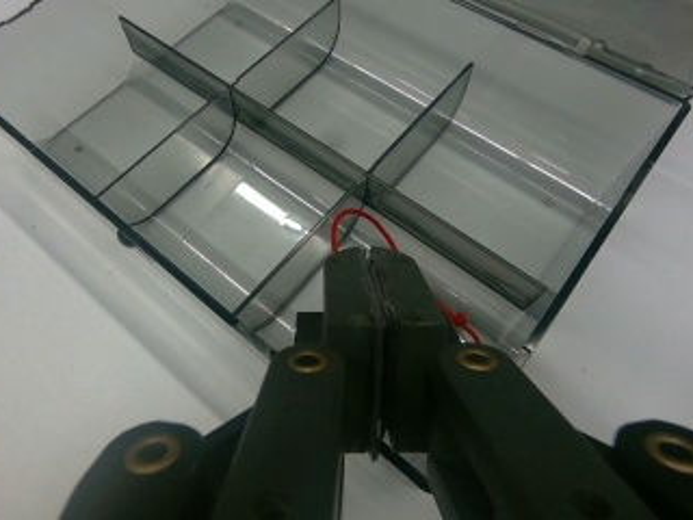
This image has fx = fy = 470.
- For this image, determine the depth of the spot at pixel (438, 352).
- 3.0 in
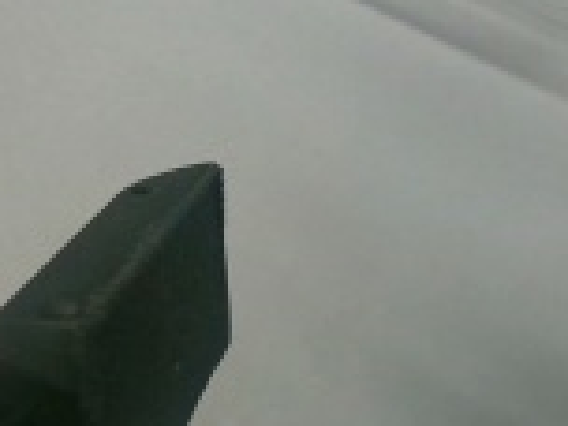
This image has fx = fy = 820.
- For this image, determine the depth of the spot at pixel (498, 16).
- 6.6 in
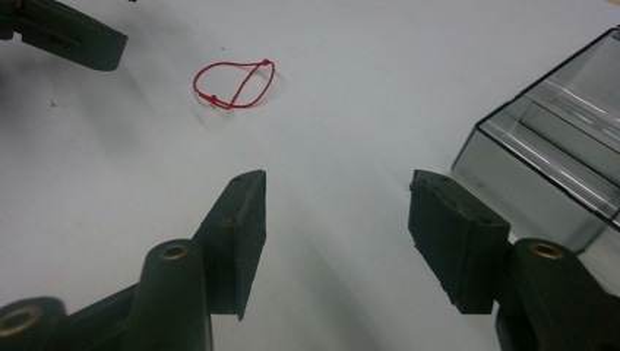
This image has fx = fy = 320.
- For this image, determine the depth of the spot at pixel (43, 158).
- 7.3 in
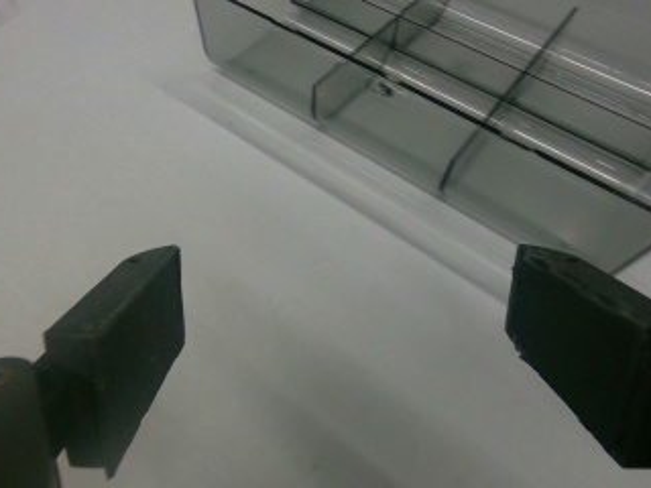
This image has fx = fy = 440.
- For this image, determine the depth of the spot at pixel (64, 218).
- 6.2 in
